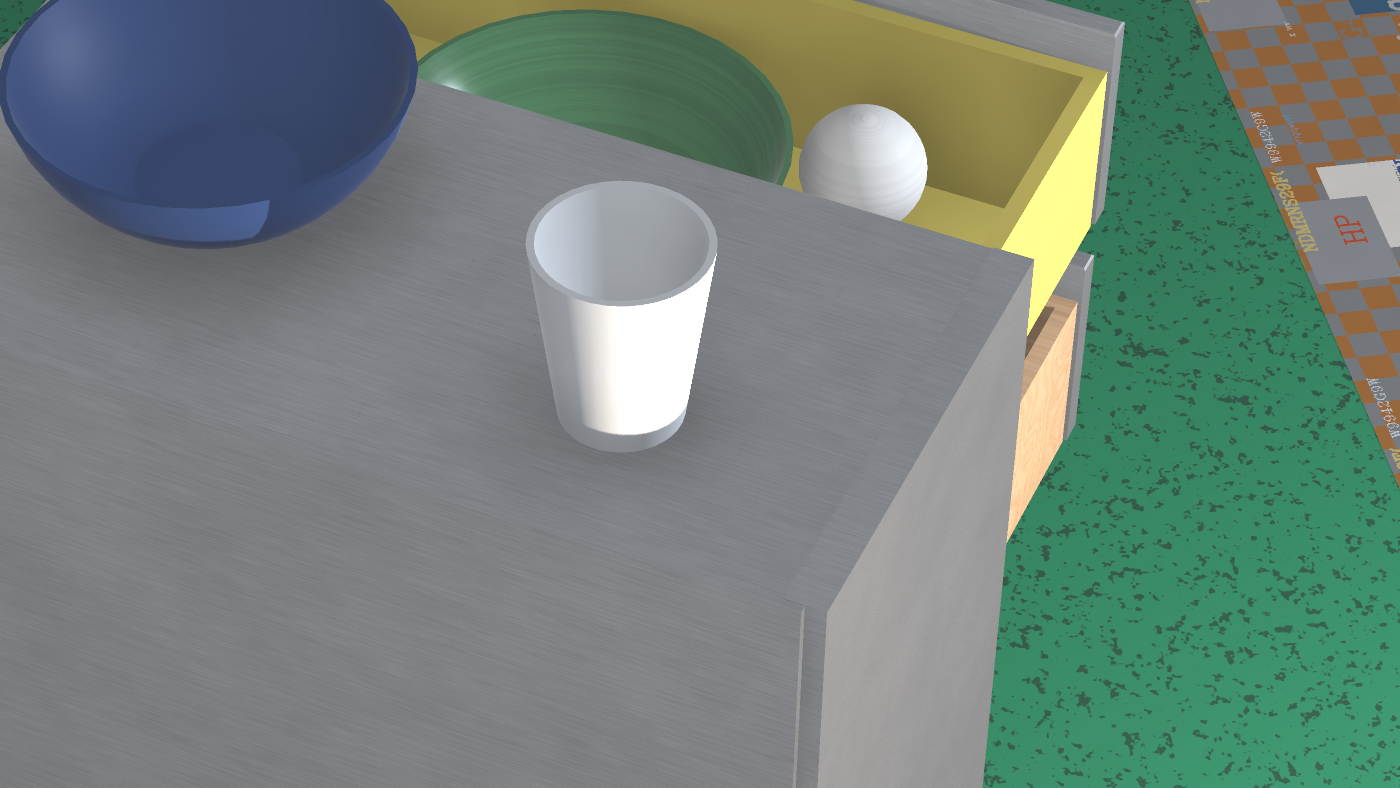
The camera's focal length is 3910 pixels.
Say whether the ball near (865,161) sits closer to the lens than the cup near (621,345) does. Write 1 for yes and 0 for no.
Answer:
0
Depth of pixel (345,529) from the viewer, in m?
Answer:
1.47
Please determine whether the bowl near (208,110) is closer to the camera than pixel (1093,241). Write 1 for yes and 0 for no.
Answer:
1
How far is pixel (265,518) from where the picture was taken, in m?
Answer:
1.49
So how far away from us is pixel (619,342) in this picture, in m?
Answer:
1.40
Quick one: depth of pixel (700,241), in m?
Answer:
1.43
